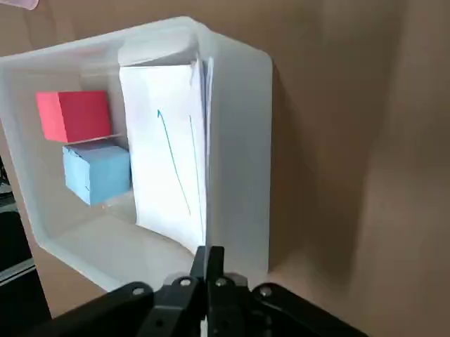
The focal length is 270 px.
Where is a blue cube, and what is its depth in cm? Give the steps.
Pixel: (97, 171)
Endpoints: (65, 177), (130, 167)
Size in the image = √((130 − 65)² + (177 − 167)²) = 66 px
Physical size ≈ 8.5 cm
Distance from the camera = focal length × physical size ÷ size in the image = 270 × 8.5 ÷ 66 = 34.8 cm
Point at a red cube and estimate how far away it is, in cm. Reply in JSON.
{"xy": [74, 114], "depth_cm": 33.1}
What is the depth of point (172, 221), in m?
0.35
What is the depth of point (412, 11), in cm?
16.6
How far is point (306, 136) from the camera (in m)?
0.22
